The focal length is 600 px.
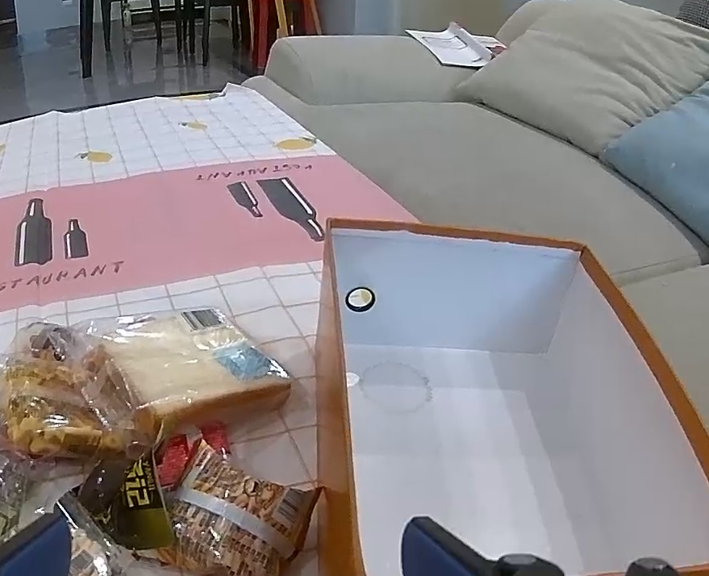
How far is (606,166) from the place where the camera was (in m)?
0.953

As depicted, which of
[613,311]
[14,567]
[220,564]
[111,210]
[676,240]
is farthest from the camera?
[676,240]

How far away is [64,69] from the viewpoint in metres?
3.234

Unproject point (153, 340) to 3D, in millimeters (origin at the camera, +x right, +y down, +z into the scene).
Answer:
(-145, 36, 419)

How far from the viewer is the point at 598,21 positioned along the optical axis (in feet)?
3.553

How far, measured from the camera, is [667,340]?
56.6cm

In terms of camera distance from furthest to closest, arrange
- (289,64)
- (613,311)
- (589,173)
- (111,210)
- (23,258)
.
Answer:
(289,64) > (589,173) > (111,210) > (23,258) > (613,311)

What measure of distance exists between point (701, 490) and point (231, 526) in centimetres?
26.3

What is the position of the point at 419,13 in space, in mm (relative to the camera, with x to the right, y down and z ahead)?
(352, -1311, 2675)

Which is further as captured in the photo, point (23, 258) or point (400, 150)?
point (400, 150)

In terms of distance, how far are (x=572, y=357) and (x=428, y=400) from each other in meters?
0.126

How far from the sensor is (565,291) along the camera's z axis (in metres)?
0.483

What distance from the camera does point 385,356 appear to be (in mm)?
492

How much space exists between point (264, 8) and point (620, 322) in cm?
280.6

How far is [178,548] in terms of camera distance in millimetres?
292

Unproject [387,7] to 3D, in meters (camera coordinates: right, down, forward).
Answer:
(0.202, -1.310, 2.618)

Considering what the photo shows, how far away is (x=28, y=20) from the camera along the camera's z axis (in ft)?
13.150

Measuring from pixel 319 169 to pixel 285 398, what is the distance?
18.41 inches

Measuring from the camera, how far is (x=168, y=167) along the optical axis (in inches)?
31.69

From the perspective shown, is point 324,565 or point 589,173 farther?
point 589,173

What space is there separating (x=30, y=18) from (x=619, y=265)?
15.961 feet

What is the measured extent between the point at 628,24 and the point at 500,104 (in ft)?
1.084

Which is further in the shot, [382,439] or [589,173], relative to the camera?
[589,173]
